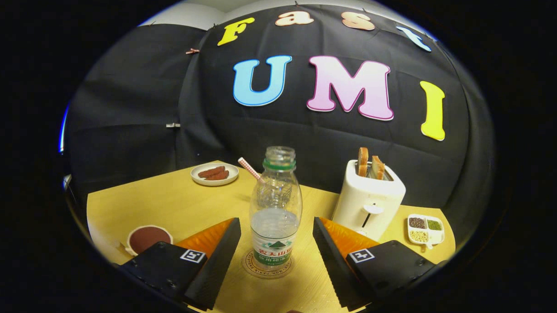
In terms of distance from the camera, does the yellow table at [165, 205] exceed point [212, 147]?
no
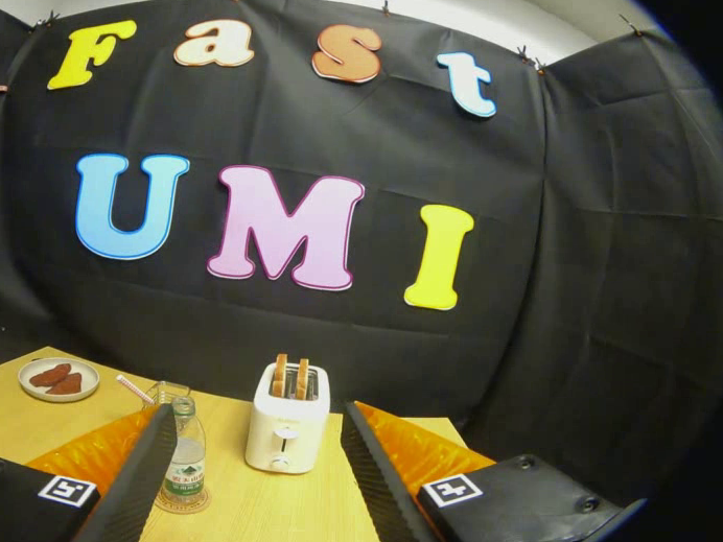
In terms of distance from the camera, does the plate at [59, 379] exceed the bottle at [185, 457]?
yes
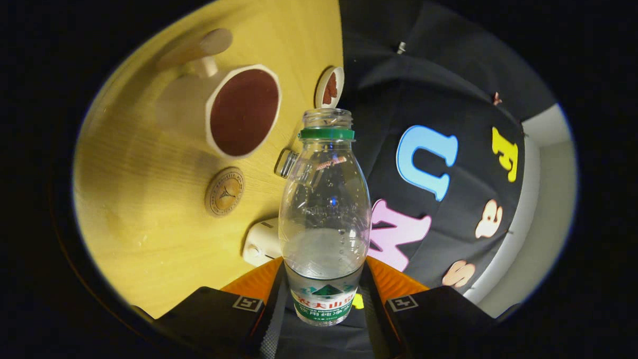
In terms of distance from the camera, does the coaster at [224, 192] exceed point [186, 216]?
yes
